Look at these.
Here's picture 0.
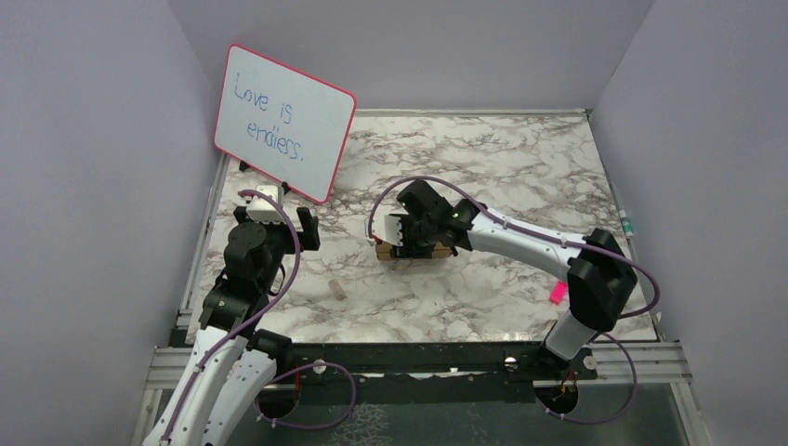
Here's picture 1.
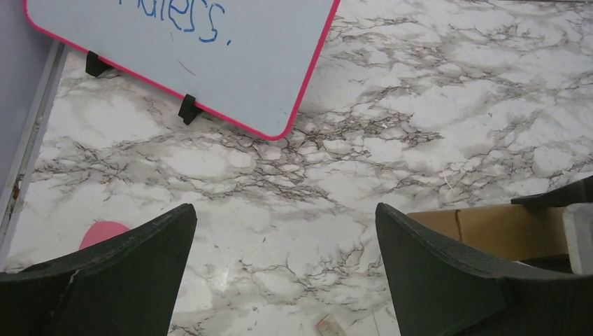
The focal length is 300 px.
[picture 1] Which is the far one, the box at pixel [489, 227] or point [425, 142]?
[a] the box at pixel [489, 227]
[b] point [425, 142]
b

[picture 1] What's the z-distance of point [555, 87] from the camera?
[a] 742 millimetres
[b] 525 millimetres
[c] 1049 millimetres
b

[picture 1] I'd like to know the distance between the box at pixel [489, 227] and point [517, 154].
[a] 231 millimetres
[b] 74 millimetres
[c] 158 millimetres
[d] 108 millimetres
a

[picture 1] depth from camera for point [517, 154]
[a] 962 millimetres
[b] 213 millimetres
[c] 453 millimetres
c

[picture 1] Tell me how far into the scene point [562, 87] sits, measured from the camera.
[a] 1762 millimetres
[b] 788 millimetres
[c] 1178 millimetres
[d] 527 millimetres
d

